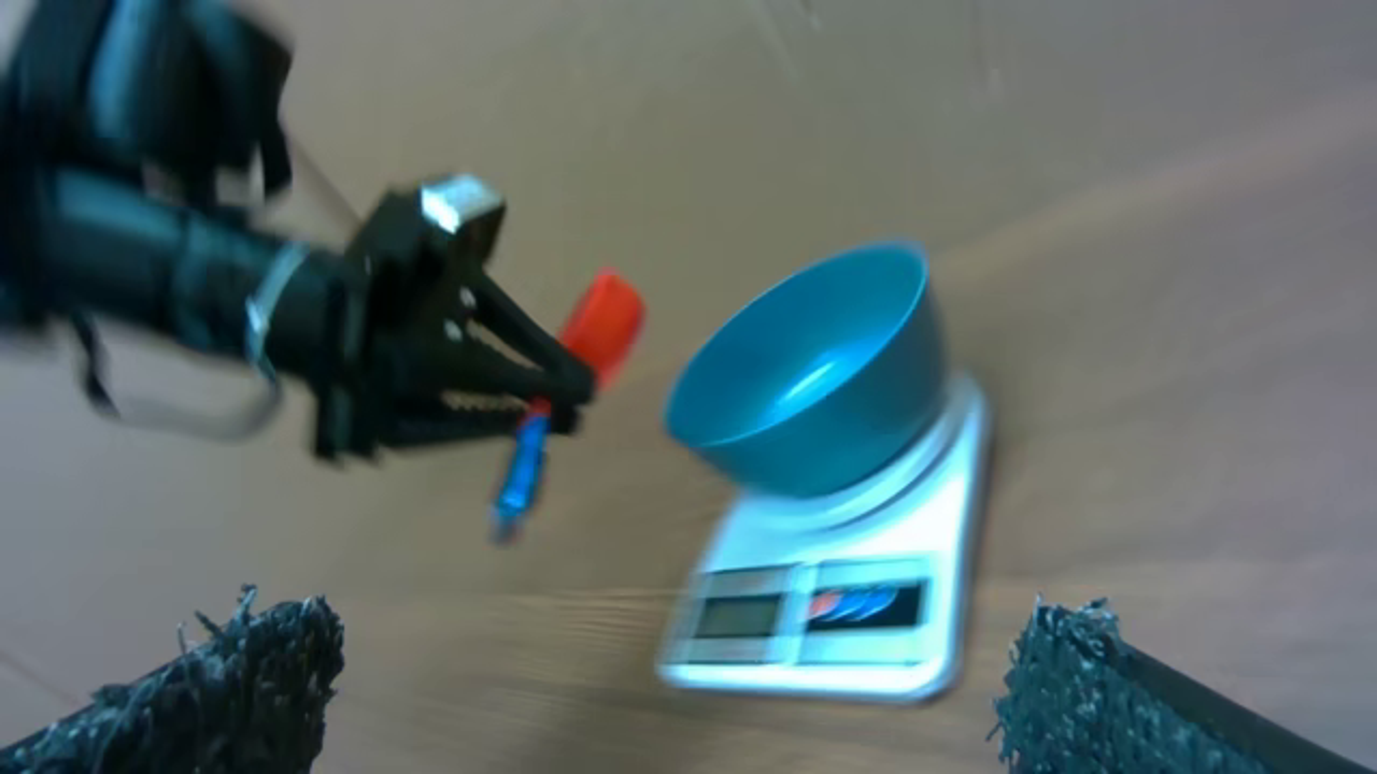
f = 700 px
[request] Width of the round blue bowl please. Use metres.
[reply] Just about 0.132 meters.
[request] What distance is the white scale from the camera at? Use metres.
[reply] Its depth is about 0.328 meters.
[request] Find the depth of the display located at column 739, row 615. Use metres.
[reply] 0.360 meters.
